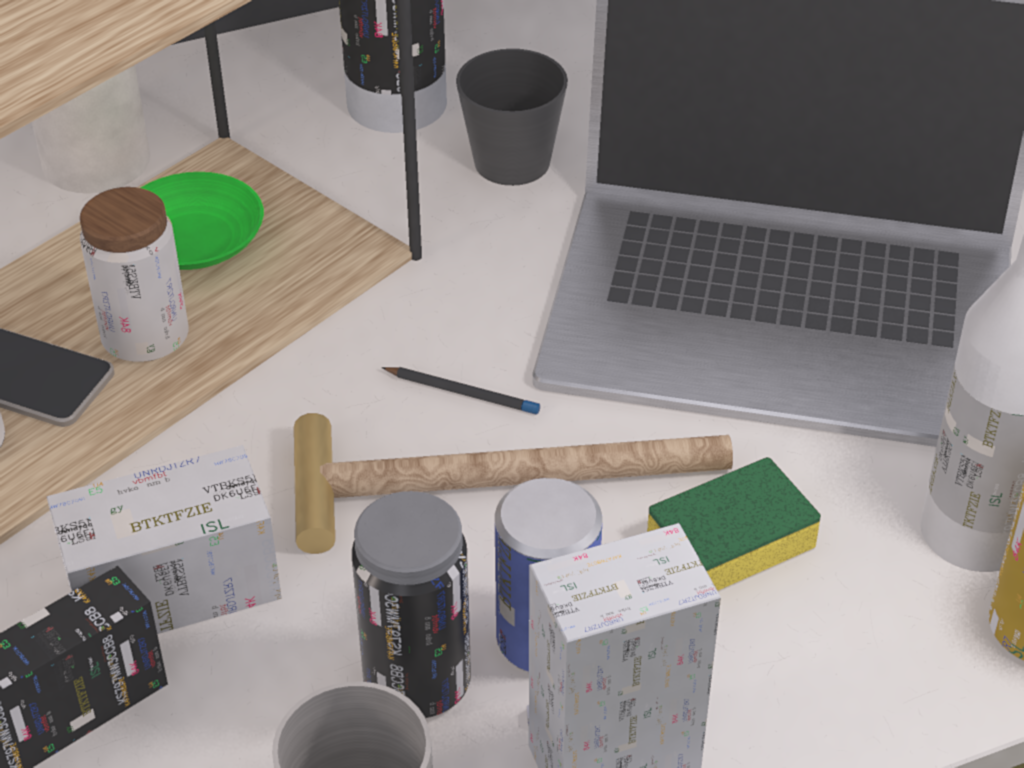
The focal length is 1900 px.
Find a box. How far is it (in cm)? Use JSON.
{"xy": [621, 654], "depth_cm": 104.3}
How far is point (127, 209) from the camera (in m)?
1.354
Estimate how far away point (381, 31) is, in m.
1.563
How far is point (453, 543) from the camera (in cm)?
110.5
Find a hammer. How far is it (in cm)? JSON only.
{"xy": [472, 470], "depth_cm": 131.7}
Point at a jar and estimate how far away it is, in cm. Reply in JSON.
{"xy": [413, 599], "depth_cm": 110.5}
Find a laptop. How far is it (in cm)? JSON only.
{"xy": [790, 208], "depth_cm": 152.8}
